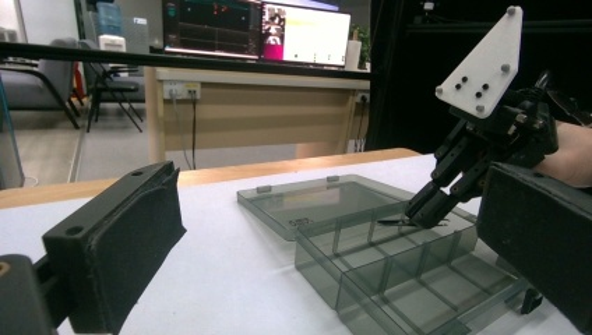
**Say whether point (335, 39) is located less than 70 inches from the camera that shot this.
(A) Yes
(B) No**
(B) No

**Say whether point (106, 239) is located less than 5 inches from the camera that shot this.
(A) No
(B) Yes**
(B) Yes

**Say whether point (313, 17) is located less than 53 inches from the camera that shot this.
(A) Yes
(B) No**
(B) No

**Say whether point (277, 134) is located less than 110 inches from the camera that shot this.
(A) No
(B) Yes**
(B) Yes

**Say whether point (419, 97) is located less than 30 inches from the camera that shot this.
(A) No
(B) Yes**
(A) No

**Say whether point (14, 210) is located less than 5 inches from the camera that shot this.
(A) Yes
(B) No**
(B) No

